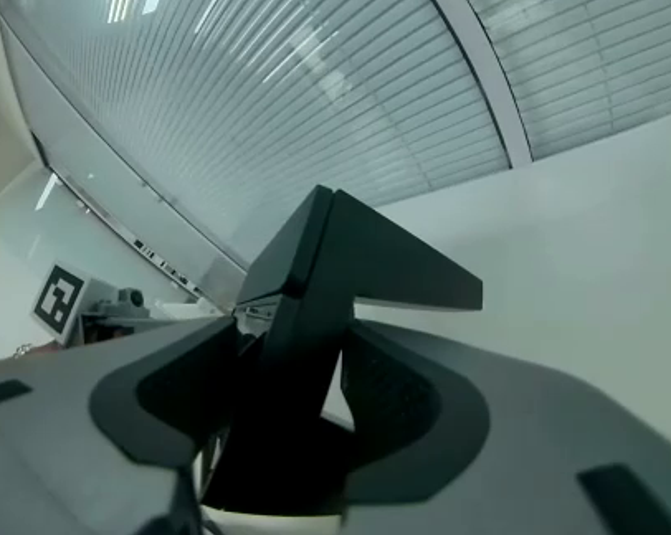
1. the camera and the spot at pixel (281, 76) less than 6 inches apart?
no
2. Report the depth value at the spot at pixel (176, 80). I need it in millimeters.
383
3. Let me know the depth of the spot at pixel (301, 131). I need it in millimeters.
439
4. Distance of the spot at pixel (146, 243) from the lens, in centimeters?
155.7
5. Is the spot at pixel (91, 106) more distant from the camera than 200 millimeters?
yes
